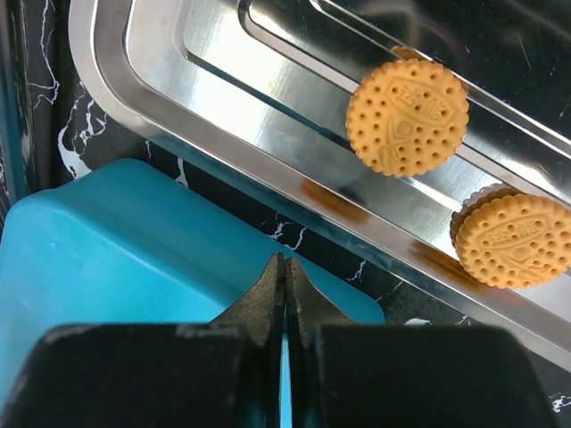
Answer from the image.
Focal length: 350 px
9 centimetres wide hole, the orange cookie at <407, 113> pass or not Yes
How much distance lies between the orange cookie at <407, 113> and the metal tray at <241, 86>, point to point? ~7.4 centimetres
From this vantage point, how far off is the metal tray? 15.9 centimetres, roughly.
